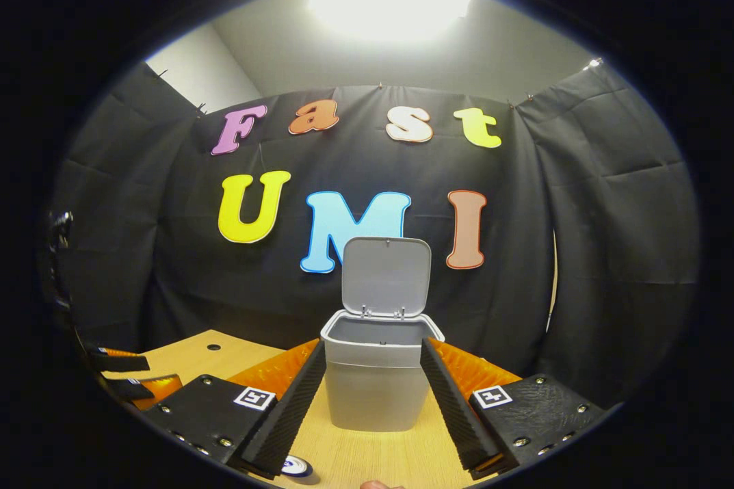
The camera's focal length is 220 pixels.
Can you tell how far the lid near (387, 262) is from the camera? The lid near (387, 262) sits about 46 cm away.
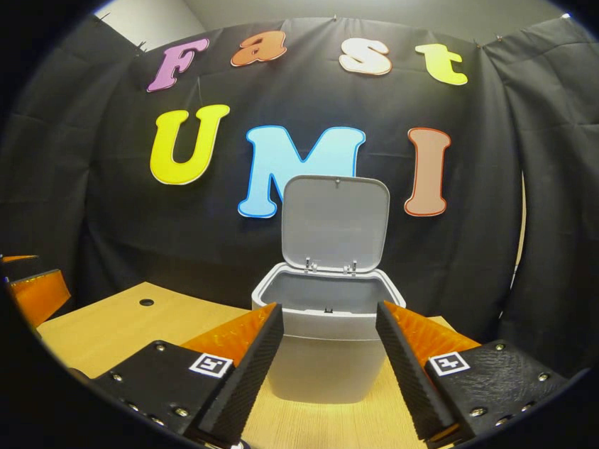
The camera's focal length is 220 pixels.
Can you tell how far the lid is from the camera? The lid sits about 40 cm away.
